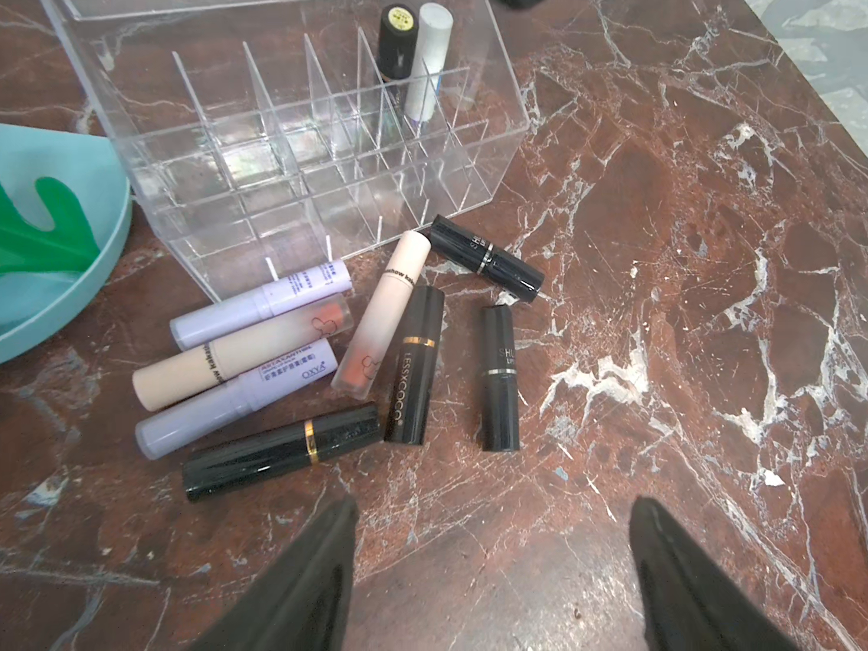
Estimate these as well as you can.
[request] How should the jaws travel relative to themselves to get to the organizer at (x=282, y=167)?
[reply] 12.4 cm left / 4.4 cm up / 18.2 cm forward
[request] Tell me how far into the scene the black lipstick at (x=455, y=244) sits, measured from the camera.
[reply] 24.0 cm
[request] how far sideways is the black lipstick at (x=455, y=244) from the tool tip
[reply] 2.1 cm left
